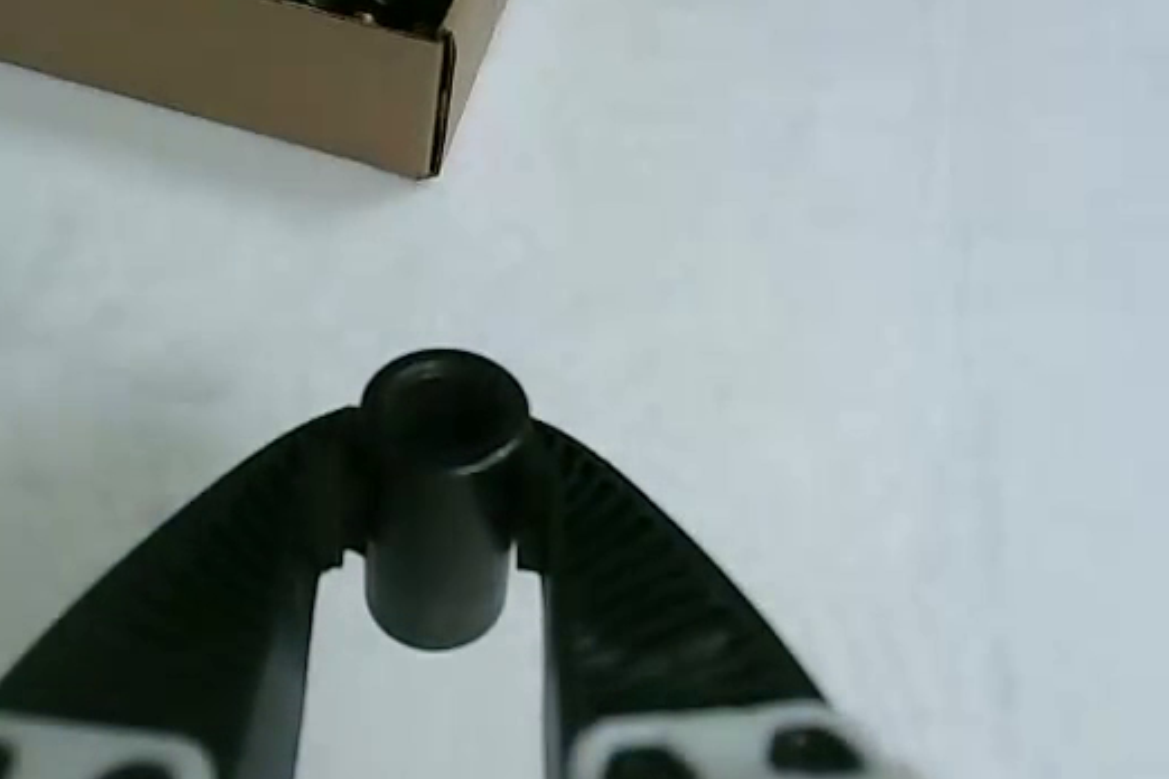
Operator: How far off is the black sleeve at (x=442, y=529) from whoever took this picture?
1) 1114 mm 2) 531 mm 3) 120 mm 4) 253 mm
Robot: 3) 120 mm
Operator: Could you tell me the width of the black sleeve at (x=442, y=529)?
1) 28 mm 2) 46 mm 3) 17 mm
Robot: 3) 17 mm
